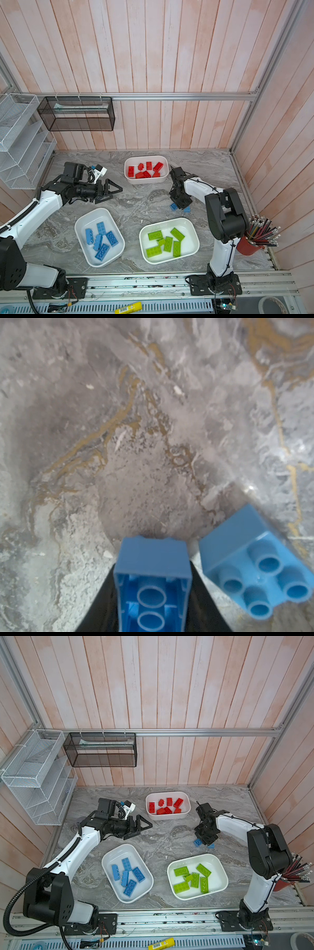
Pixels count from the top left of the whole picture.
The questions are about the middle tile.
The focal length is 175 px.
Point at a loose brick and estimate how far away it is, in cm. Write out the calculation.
Position in the image: (260, 563)
Endpoints: (227, 594), (283, 543)
Apparent span = √((283 - 227)² + (594 - 543)²) = 76 px
Physical span ≈ 2.9 cm
Depth = focal length · physical span / apparent span = 175 · 2.9 / 76 = 6.7 cm
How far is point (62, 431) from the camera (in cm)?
8.4
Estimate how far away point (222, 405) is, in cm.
6.9
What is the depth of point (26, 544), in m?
0.115
